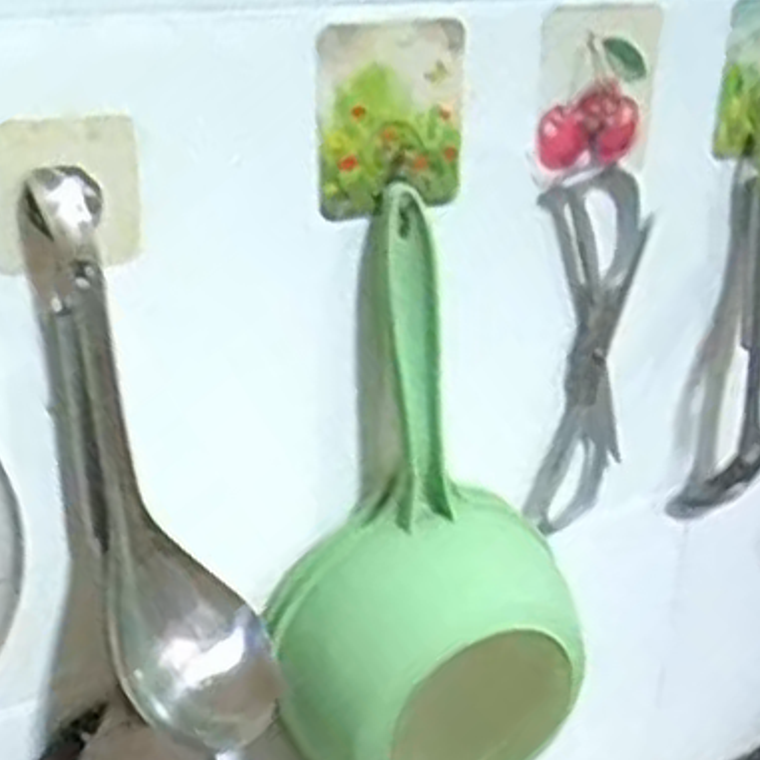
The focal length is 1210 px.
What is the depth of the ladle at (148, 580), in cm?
49.5
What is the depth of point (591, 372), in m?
0.658
